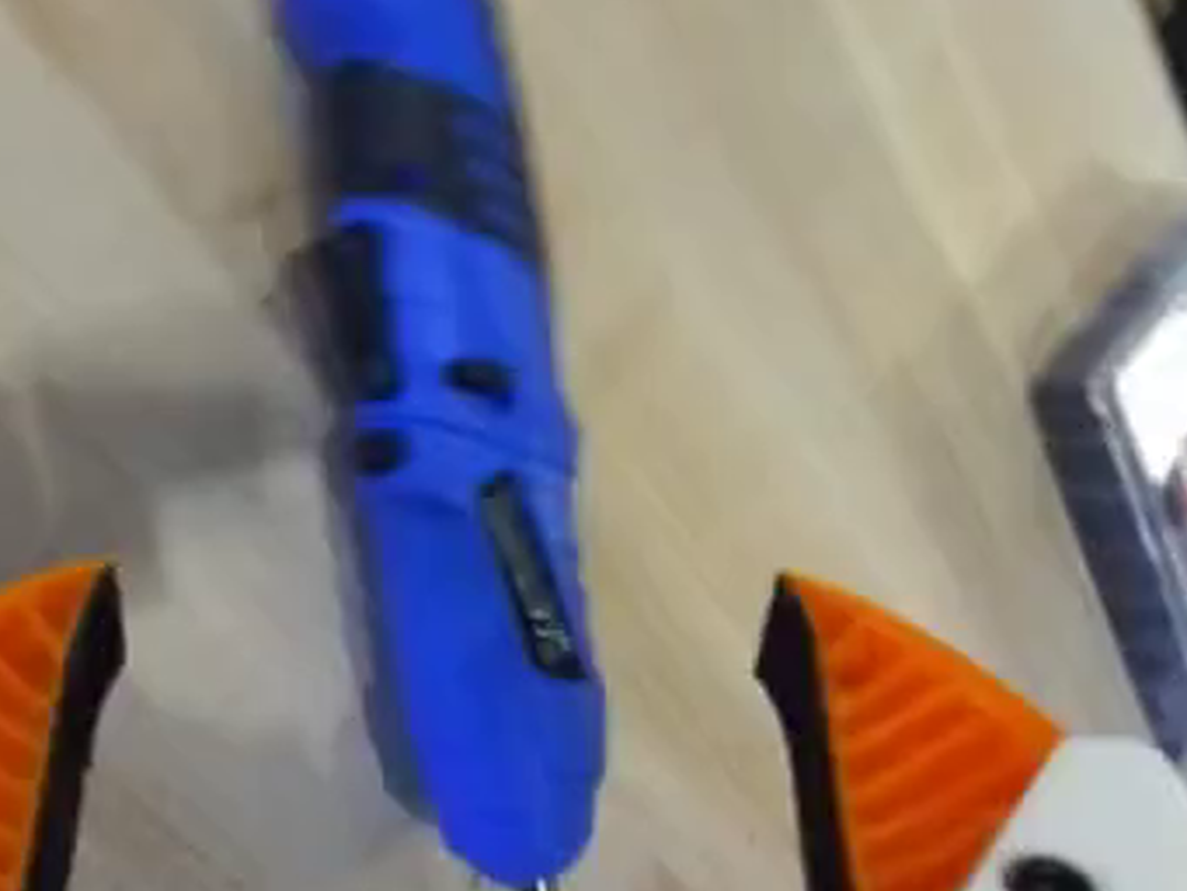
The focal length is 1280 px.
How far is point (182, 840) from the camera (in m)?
0.278
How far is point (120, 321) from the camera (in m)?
0.255
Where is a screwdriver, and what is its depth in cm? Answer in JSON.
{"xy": [429, 238], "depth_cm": 25.2}
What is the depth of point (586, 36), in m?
0.310
